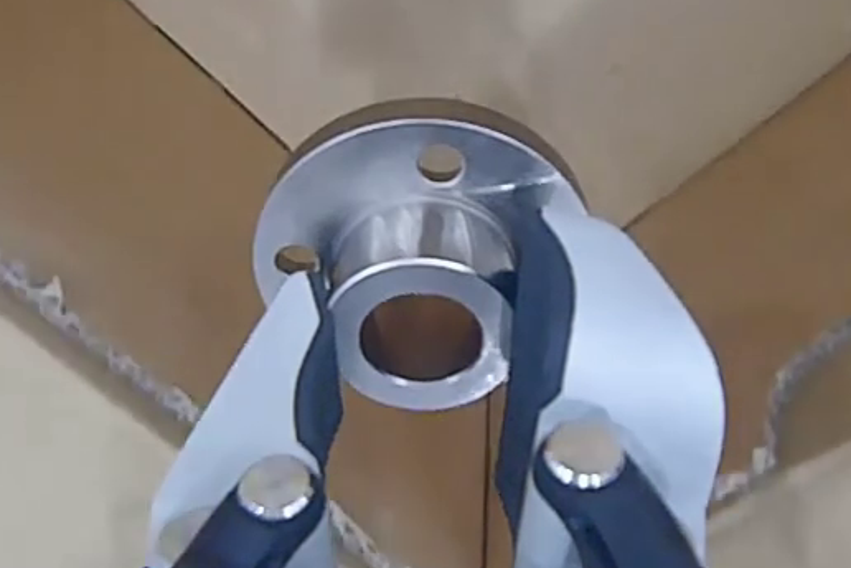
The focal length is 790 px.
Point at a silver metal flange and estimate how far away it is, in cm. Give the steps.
Position in the image: (404, 197)
Endpoints: (278, 183), (496, 285)
Apparent span = √((496 − 278)² + (285 − 183)²) = 241 px
True span ≈ 4.0 cm
Distance from the camera = focal length × true span ÷ apparent span = 790 × 4.0 ÷ 241 = 13.1 cm
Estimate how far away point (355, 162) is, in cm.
13.0
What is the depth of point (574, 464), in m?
0.087
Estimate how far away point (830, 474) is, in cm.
16.3
